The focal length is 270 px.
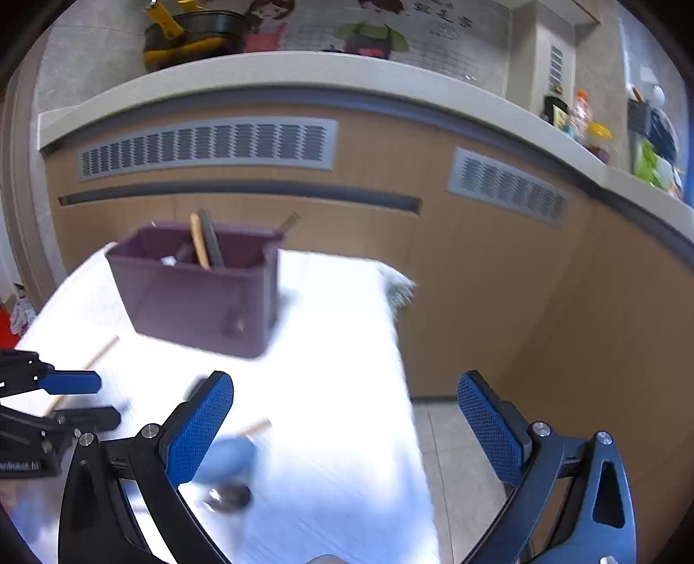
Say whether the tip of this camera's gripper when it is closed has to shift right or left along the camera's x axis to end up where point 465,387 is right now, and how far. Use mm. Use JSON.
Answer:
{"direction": "right", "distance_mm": 48}

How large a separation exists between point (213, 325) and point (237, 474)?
0.442 ft

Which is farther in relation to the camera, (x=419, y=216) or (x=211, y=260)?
(x=419, y=216)

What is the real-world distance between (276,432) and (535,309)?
0.64 meters

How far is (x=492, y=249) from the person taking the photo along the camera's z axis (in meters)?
0.46

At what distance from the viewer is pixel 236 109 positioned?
1.050 feet

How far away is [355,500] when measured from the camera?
6.14 inches

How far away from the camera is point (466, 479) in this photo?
22.66 inches

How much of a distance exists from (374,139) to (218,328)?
33.8 cm

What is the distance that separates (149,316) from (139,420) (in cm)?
11.0

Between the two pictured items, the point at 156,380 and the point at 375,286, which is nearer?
the point at 156,380

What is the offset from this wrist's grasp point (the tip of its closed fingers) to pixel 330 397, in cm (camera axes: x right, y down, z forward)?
(-1.5, 5.9, 10.4)

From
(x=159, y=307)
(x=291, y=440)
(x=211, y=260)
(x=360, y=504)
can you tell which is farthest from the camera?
(x=211, y=260)

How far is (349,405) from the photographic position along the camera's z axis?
8.98 inches

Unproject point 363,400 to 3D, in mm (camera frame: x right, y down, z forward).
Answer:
(17, 99, 235)

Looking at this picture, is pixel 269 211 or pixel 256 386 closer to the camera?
pixel 256 386

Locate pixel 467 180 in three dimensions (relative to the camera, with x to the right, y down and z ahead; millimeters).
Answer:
(205, -191, 388)

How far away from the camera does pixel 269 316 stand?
26.8 centimetres

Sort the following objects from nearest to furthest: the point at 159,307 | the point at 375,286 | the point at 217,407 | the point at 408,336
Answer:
the point at 217,407 → the point at 159,307 → the point at 375,286 → the point at 408,336

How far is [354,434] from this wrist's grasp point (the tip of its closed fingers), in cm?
11.2

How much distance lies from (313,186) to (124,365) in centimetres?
37.0

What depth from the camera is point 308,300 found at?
351 millimetres

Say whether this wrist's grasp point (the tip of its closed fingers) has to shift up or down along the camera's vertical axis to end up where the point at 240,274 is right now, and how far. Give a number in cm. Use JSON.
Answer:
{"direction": "up", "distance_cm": 5.2}

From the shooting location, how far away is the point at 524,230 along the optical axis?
0.43m

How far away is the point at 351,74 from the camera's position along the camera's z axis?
279 millimetres

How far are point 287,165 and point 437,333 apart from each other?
0.46m

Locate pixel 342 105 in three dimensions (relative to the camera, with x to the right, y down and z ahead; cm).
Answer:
(-0.4, -28.2, 32.6)
